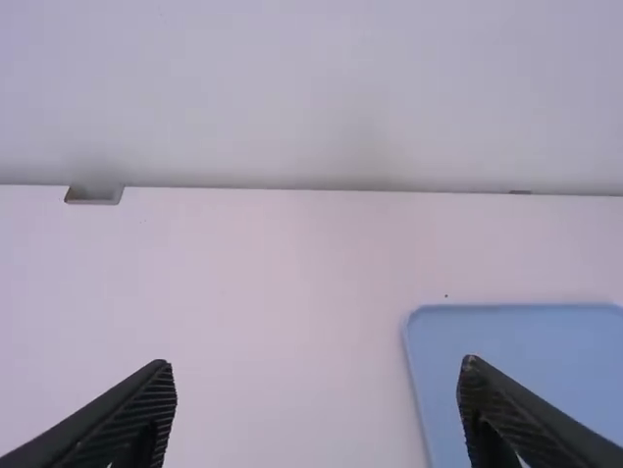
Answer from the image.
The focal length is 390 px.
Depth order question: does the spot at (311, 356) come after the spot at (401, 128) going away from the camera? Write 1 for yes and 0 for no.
0
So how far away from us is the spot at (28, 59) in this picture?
About 38.5 centimeters.
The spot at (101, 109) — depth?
About 43.2 centimeters.
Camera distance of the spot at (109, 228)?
About 44.6 centimeters.
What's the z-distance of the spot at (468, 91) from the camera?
About 44.3 centimeters.
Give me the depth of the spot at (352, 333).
About 39.0 centimeters.
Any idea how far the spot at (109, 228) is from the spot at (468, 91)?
About 44.6 centimeters.
